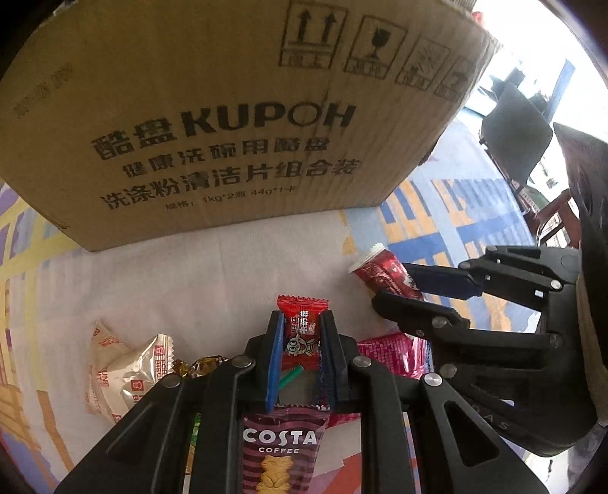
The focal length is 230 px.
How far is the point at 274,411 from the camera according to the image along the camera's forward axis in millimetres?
96

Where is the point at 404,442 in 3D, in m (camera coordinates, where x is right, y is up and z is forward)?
(0.026, -0.046, 0.041)

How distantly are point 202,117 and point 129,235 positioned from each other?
0.10 metres

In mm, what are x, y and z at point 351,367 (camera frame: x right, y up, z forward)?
(18, -39, 76)

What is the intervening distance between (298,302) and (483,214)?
0.771ft

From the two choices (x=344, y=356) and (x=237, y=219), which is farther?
(x=237, y=219)

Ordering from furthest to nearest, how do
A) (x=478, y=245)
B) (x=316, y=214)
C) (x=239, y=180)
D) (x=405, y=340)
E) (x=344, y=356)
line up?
(x=478, y=245) → (x=316, y=214) → (x=405, y=340) → (x=239, y=180) → (x=344, y=356)

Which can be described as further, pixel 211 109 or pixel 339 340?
pixel 339 340

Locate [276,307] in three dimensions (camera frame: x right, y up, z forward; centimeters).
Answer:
(-1.5, -2.9, 13.7)

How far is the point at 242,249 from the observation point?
146 mm

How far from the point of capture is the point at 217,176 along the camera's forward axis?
0.321ft

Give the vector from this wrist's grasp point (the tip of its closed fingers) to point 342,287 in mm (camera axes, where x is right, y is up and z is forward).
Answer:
(26, 16, 17)

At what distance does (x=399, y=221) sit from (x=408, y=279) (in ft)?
0.20

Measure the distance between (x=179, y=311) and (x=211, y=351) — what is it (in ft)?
0.10

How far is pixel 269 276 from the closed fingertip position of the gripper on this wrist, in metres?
0.03

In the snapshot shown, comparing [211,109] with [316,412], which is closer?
[211,109]

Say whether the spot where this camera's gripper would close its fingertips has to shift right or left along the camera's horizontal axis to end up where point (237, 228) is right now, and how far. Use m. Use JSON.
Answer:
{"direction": "left", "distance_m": 0.042}

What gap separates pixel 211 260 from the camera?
140mm

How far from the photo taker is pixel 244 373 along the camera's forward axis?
7.1 centimetres

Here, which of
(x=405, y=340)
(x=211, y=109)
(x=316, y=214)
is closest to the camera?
(x=211, y=109)

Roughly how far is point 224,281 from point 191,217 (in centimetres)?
4.3

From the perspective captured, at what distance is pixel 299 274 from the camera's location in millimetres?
146

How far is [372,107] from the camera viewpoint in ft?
0.25

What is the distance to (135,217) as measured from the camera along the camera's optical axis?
4.17 inches

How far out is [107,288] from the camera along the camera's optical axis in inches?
4.71

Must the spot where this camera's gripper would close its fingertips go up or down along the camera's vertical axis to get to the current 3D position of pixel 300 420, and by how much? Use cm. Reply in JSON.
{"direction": "down", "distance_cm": 4.6}

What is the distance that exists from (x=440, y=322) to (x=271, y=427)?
96 millimetres
